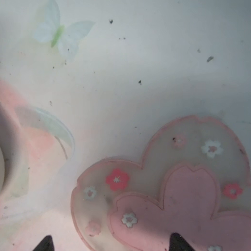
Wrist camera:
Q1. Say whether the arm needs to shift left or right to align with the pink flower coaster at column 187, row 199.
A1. Right.

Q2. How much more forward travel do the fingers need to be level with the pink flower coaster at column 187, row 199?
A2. 2.3 cm.

